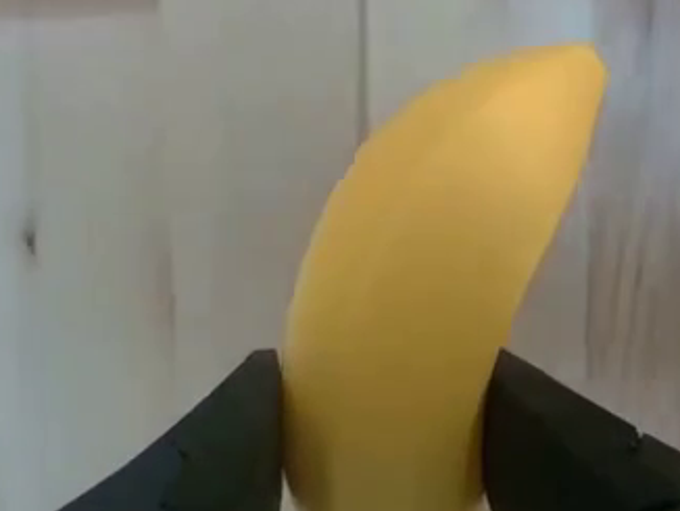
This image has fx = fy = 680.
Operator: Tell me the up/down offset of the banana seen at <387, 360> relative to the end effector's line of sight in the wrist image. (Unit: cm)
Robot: 1.2 centimeters up
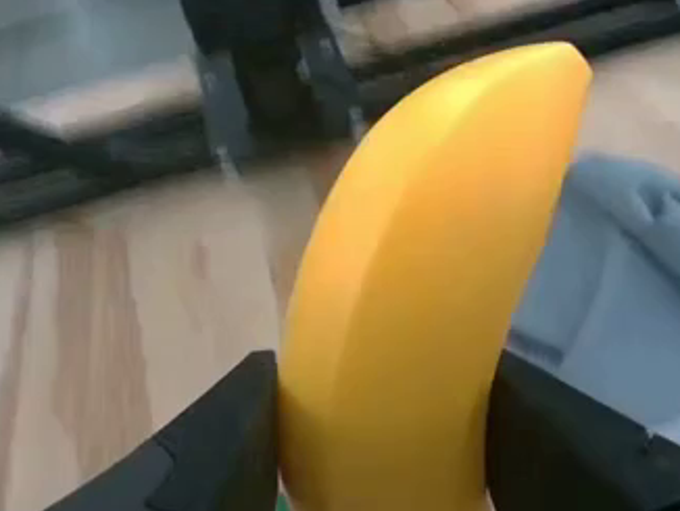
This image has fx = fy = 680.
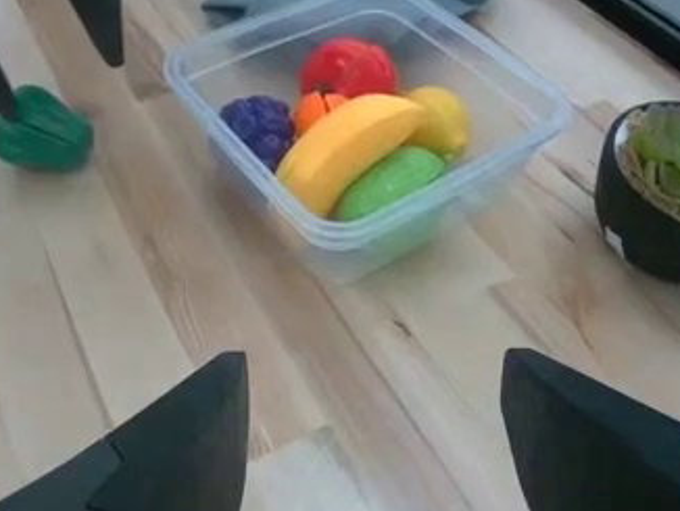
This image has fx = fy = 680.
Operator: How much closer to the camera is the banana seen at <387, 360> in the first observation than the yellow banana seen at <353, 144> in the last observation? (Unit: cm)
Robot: 24.4 centimeters
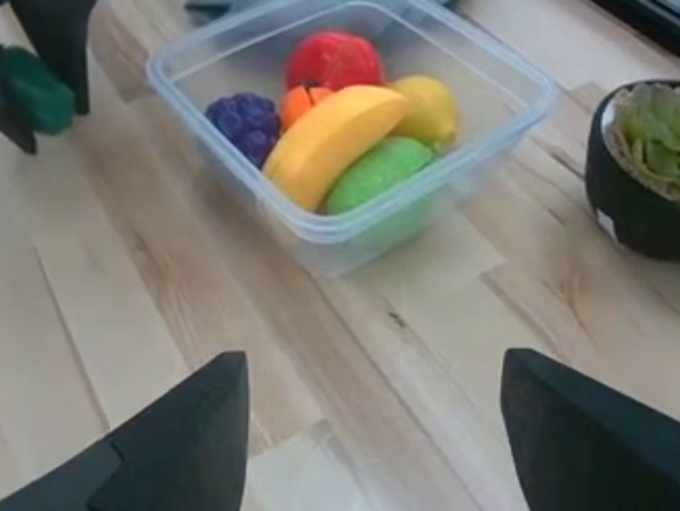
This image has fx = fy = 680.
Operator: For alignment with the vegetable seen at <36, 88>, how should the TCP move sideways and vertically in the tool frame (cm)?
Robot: 16.5 centimeters to the left, 1.2 centimeters up
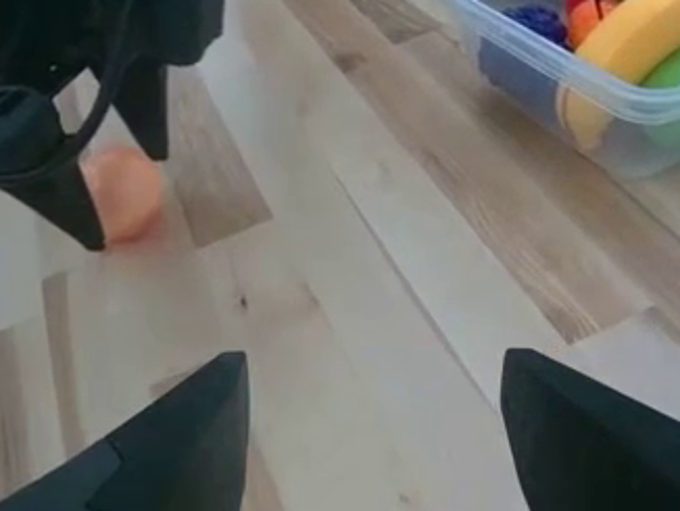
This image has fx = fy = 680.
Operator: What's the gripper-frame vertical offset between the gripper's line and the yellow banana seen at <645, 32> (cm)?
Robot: 4.4 centimeters up
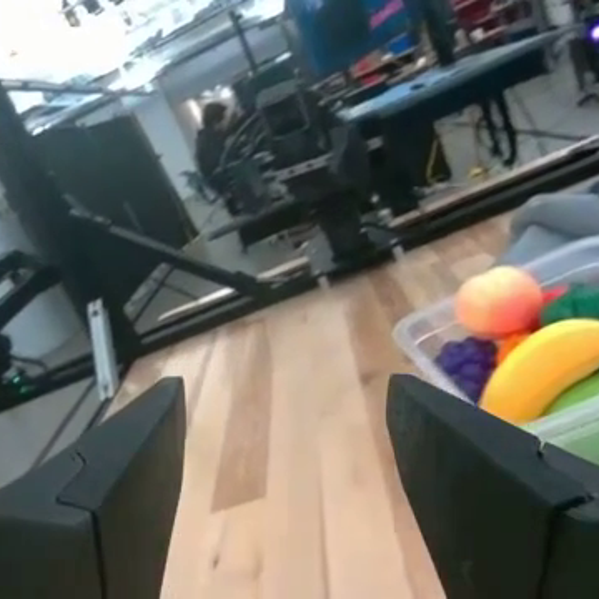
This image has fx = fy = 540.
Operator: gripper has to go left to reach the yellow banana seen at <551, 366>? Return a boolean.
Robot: false
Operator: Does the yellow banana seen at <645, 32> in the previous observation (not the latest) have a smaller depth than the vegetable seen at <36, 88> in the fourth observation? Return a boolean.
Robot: true
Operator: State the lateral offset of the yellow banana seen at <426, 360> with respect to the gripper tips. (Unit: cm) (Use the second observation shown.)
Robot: 0.4 centimeters to the right
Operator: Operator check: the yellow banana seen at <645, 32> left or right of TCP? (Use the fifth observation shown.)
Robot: right
